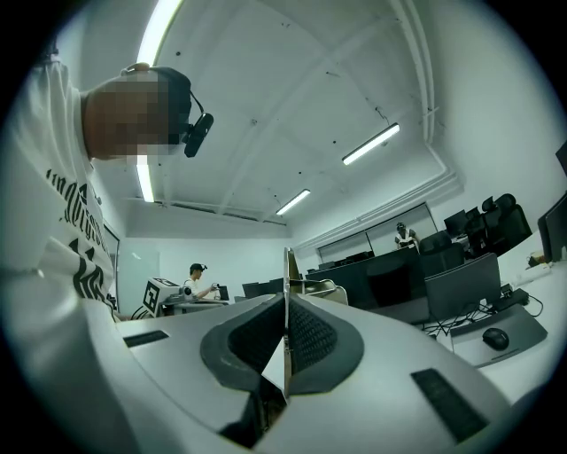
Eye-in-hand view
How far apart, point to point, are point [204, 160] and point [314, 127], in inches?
87.8 inches
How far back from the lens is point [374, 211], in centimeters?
288.6 centimeters
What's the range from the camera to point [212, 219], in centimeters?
375.2 centimeters
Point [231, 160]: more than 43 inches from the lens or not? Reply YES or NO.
YES
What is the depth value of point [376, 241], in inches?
132.5 inches
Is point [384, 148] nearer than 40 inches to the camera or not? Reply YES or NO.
NO
